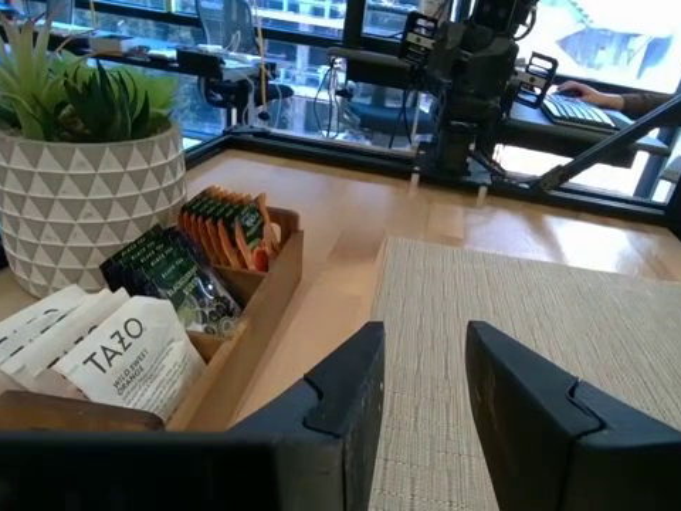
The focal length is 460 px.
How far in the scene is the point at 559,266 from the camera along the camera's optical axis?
51.3 cm

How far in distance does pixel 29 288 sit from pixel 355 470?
15.08 inches

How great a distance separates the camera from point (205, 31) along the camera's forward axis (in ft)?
10.647

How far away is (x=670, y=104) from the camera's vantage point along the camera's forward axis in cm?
61.6

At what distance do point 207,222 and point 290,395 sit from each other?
28.7 centimetres

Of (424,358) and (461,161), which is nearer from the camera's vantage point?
(424,358)

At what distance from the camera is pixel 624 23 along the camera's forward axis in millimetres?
2772

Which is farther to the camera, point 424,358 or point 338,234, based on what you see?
point 338,234

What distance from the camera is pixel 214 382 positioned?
24.5cm

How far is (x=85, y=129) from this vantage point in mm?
325

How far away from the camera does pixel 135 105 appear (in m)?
0.332

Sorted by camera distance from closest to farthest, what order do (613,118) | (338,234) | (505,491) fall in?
1. (505,491)
2. (338,234)
3. (613,118)

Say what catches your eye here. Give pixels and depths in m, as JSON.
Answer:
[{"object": "wooden tray", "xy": [257, 320], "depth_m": 0.309}]

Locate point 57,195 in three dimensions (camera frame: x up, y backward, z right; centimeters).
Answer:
(3.9, -31.9, -18.4)

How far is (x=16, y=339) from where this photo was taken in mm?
210

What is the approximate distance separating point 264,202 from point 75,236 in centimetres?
13.5

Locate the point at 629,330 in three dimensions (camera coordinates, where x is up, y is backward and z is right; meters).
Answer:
(-0.070, -0.406, 0.273)

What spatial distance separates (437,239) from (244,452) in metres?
0.526
